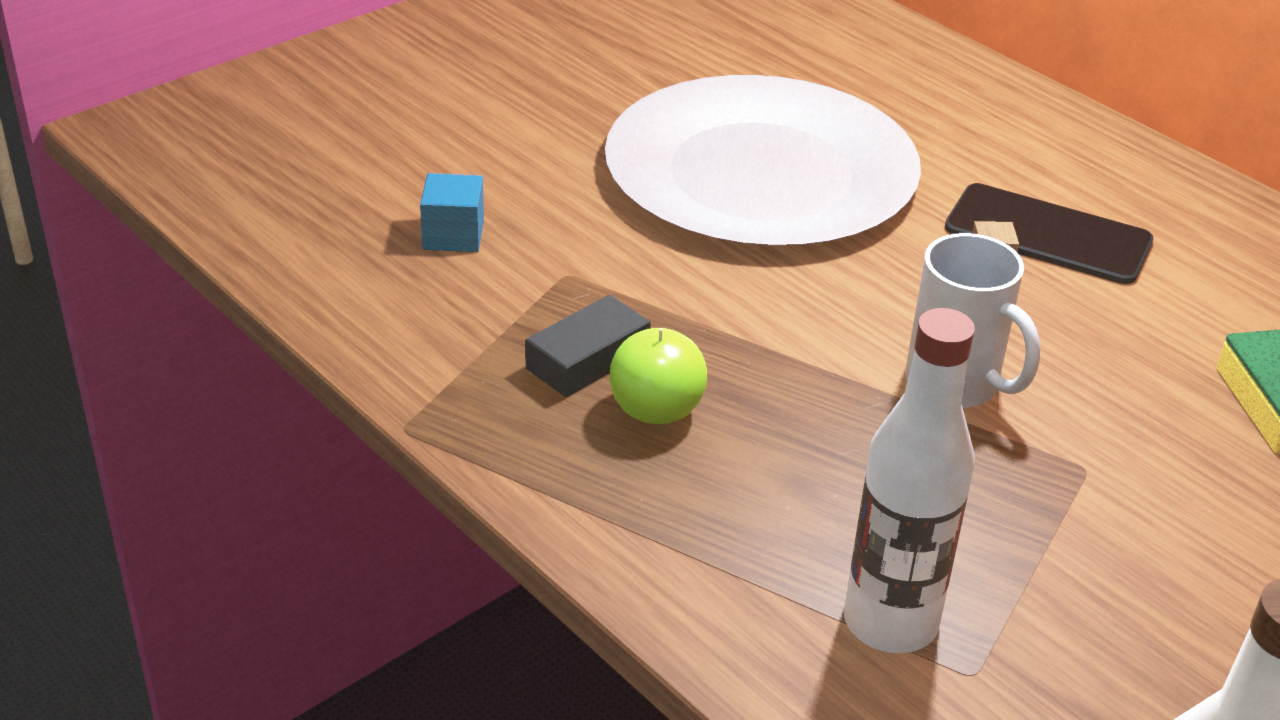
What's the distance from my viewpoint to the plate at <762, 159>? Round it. Roughly 1.5 m from the viewpoint.
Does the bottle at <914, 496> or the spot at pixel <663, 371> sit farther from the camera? The spot at pixel <663, 371> is further away.
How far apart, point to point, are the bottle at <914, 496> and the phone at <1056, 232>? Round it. 0.5 m or so.
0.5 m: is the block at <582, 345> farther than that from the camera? Yep.
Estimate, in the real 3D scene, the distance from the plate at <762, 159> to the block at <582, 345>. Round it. I get 0.3 m.
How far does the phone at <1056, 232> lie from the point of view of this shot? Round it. 1.4 m from the camera.
